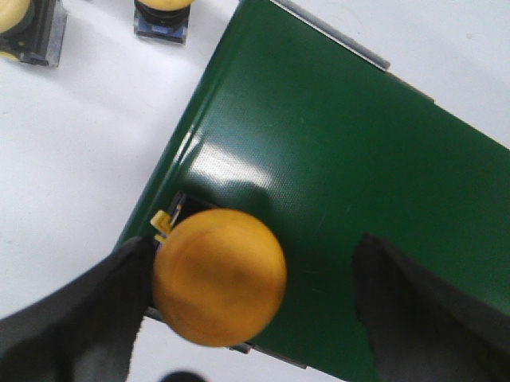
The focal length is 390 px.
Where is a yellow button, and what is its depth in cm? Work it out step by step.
Pixel: (220, 280)
Edges: (219, 208), (219, 345)
Size in the image = 345 − 208 = 137 px
Physical size ≈ 4.0 cm
Distance from the camera = focal length × physical size ÷ size in the image = 390 × 4.0 ÷ 137 = 11.4 cm
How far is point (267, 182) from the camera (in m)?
0.19
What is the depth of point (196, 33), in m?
0.24
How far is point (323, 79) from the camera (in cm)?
19.2
